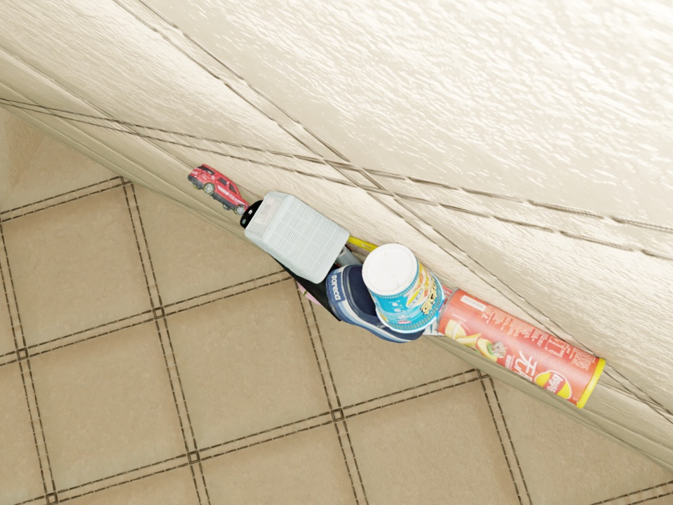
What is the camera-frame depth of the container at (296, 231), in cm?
92.3
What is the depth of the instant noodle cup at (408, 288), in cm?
83.9
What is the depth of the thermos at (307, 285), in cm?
109.7
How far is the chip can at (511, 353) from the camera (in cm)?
86.3
